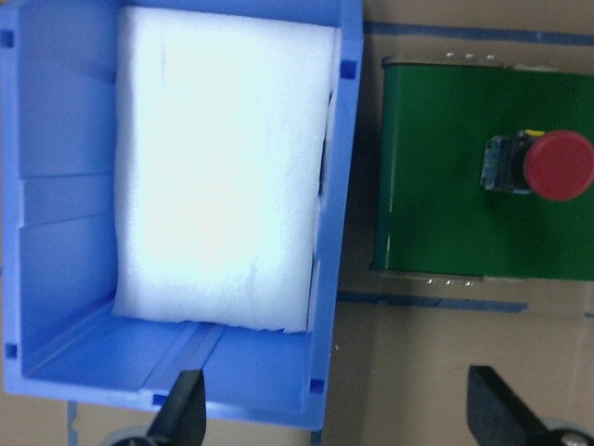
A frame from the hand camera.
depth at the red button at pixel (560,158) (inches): 8.8
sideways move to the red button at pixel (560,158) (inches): right by 4.8
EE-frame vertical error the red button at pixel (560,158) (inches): up by 3.3
